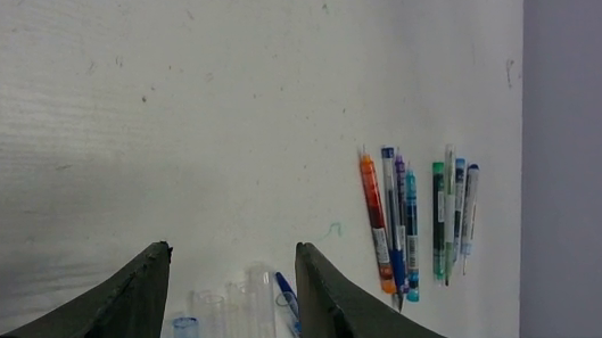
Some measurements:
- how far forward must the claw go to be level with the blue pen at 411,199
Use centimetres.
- I'd say 15.8 centimetres.
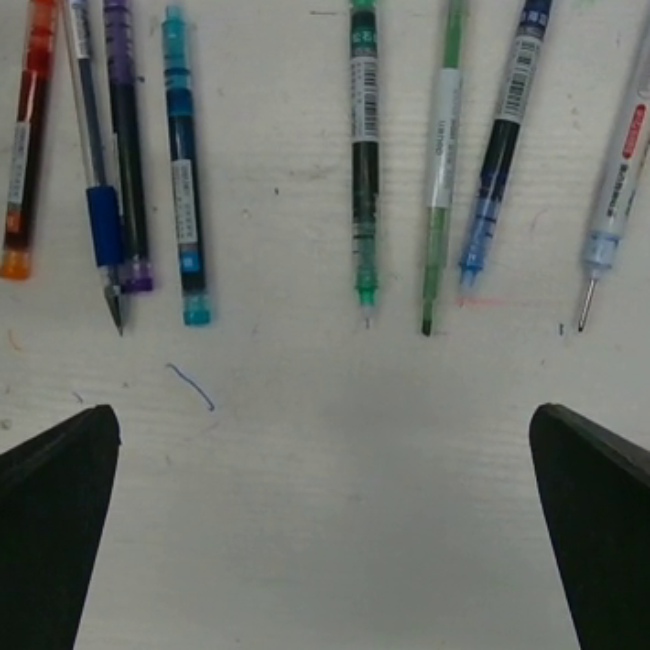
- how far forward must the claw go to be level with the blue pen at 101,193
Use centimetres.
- I'd say 11.7 centimetres.
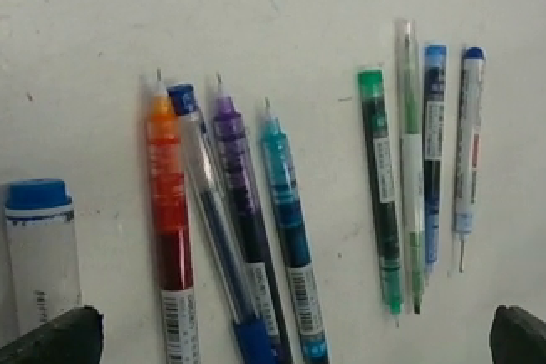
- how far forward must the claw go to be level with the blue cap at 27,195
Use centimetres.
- I'd say 2.7 centimetres.
